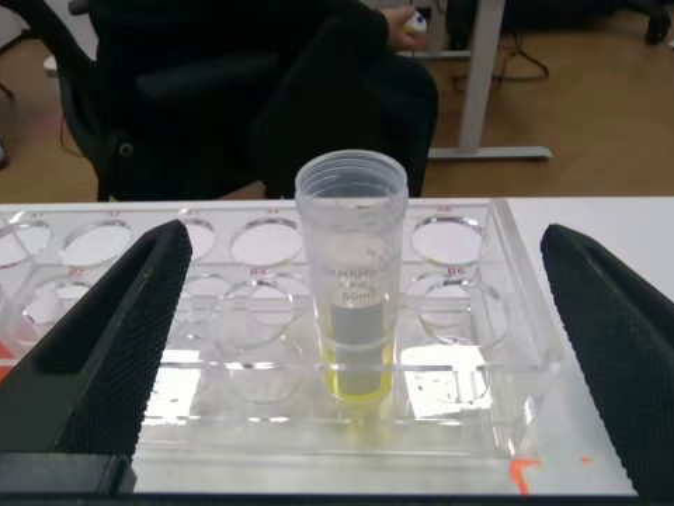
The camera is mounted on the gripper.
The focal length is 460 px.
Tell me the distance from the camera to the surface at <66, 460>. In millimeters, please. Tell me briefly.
Depth: 71 mm.
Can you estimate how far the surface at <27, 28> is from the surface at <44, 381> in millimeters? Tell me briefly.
Just about 3807 mm.
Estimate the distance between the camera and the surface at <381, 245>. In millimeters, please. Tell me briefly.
It's roughly 127 mm from the lens.
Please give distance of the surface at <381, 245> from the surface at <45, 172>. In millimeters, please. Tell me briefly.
~1963 mm
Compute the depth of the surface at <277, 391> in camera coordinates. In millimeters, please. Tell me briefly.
211 mm from the camera.
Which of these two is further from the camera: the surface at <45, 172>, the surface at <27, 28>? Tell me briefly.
The farther one is the surface at <27, 28>.
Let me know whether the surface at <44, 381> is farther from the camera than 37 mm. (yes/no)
Yes.
